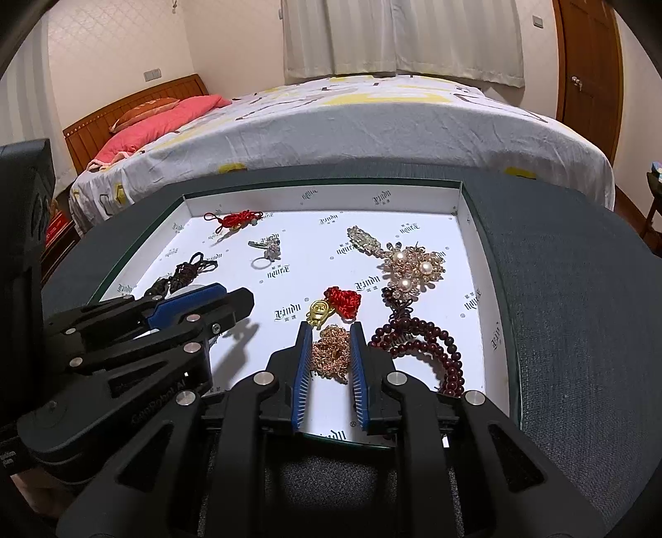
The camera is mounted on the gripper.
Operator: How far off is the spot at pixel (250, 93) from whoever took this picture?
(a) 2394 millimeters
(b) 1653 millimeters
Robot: (b) 1653 millimeters
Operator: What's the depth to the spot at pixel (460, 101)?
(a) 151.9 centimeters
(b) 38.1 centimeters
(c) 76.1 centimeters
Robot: (b) 38.1 centimeters
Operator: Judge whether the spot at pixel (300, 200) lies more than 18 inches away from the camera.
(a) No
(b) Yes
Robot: (a) No
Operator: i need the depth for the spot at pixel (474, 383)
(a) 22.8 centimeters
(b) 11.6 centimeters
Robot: (b) 11.6 centimeters
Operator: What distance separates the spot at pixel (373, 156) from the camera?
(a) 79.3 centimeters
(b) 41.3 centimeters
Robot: (b) 41.3 centimeters
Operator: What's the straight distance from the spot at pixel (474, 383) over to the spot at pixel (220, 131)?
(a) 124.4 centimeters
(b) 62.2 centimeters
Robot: (b) 62.2 centimeters
